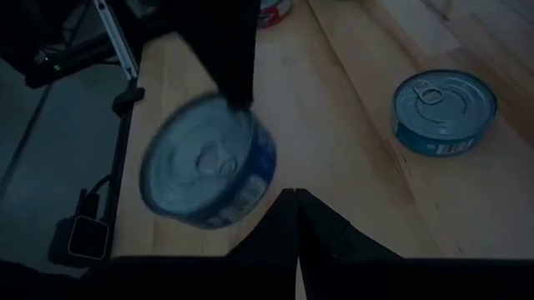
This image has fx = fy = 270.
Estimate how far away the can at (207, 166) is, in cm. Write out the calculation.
True size ≈ 6.9 cm
Edge pixels: (177, 219), (240, 110)
Size in pixels = sqrt((240 - 177)^2 + (219 - 110)^2) = 126 px
Distance from the camera = focal length * true size / size in pixels = 270 * 6.9 / 126 = 14.8 cm
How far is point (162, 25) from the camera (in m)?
0.547
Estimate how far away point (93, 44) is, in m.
0.582
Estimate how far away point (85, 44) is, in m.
0.592
